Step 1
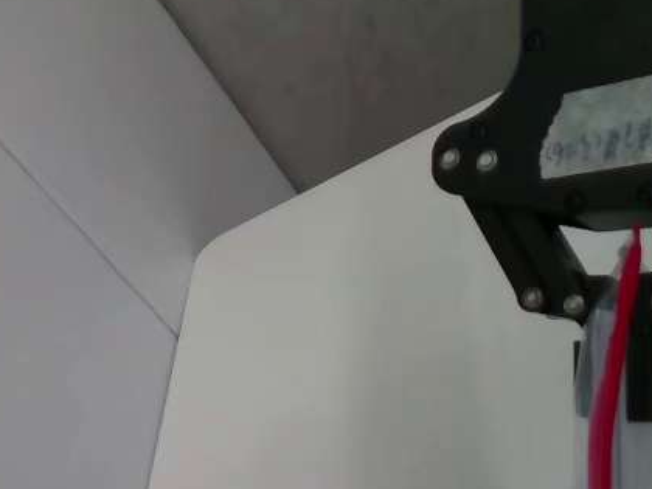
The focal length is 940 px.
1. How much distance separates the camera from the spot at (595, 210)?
20.6 centimeters
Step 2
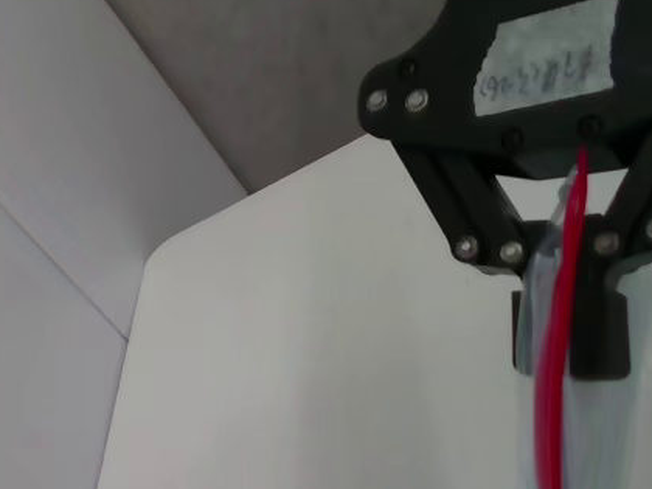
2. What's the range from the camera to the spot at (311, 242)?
66.5 centimeters
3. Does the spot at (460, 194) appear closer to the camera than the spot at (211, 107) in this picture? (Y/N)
Y
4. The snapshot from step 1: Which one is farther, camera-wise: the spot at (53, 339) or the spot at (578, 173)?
The spot at (53, 339)
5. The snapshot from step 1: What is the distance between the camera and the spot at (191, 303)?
77.0 centimeters
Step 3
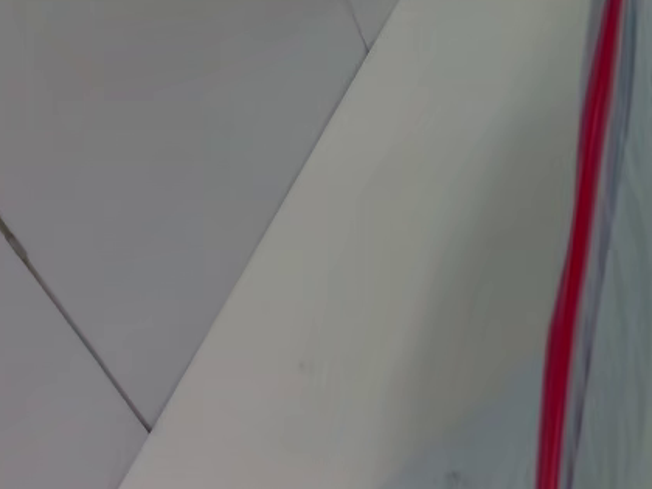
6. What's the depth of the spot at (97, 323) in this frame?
47.0 centimeters
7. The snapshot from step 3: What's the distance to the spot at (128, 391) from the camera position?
48.9 centimeters
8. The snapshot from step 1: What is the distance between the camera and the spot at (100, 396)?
61.3 centimeters
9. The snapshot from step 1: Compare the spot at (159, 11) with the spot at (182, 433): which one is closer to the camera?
The spot at (182, 433)
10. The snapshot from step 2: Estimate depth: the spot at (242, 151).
106.5 centimeters
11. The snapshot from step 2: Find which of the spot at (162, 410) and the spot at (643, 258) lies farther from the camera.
The spot at (162, 410)
